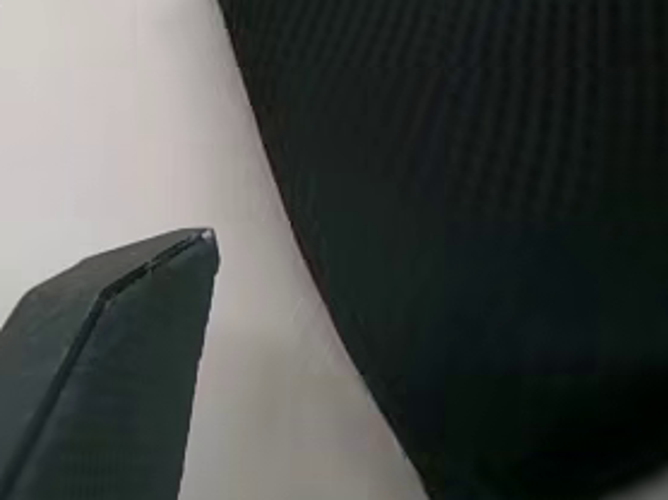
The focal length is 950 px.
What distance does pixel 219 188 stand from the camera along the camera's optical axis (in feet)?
0.506

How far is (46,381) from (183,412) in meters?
0.027

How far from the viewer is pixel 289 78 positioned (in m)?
0.154

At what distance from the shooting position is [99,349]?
74 mm

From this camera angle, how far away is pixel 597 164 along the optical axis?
120 mm

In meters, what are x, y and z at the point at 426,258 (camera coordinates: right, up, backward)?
(0.012, -0.001, -0.122)

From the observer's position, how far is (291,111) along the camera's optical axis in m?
0.150

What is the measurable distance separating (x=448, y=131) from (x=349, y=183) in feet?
0.053

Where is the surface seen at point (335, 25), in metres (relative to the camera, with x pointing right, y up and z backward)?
(0.000, 0.037, -0.155)

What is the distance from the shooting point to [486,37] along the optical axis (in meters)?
0.139

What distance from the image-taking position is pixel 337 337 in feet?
0.420

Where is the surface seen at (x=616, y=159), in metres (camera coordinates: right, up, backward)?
(0.037, 0.012, -0.119)

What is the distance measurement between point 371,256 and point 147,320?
0.160 feet

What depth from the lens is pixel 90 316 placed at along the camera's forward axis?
7.6 cm

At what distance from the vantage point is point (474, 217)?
12.3 centimetres
